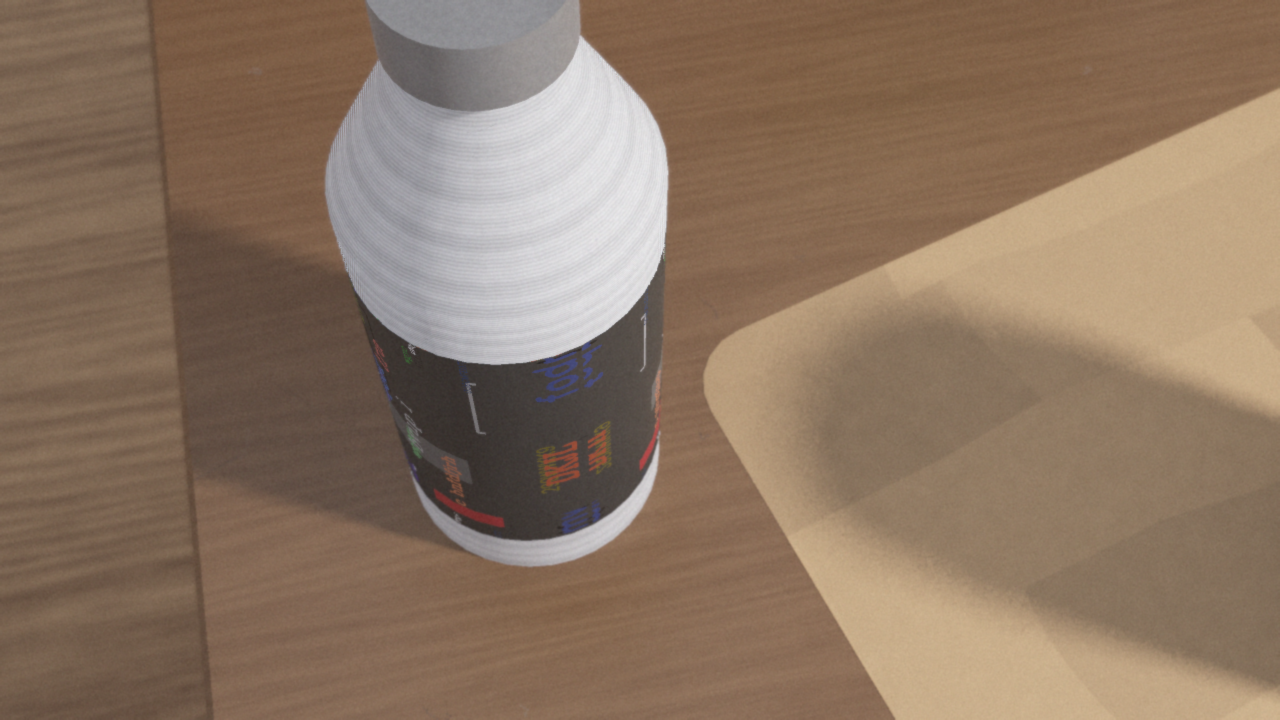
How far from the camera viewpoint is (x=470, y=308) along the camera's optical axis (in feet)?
0.75

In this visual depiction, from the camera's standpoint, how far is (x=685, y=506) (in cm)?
33.1

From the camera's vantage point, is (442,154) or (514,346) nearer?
(442,154)

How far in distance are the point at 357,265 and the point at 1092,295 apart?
0.20 metres

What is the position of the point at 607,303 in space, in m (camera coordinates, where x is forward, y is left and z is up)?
(0.239, 0.005, 0.009)

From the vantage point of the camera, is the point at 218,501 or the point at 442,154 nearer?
the point at 442,154

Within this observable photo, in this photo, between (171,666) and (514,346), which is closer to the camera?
(514,346)

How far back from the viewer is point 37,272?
117.4 centimetres

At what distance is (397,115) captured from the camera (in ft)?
0.71

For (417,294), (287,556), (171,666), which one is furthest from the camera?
(171,666)

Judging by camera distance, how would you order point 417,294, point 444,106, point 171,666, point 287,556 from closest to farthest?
1. point 444,106
2. point 417,294
3. point 287,556
4. point 171,666

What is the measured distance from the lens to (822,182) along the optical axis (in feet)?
1.23

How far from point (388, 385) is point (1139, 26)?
0.793 ft

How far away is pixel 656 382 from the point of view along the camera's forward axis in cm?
29.2

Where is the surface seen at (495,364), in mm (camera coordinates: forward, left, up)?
(243, 24, -1)

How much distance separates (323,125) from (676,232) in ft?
0.32

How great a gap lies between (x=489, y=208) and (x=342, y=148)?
0.105ft

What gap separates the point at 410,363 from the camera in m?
0.25

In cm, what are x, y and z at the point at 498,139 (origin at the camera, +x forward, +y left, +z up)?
(21.3, 2.1, 3.2)

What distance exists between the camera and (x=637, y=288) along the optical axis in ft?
0.81

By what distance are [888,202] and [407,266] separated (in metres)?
0.18

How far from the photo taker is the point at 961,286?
14.14 inches
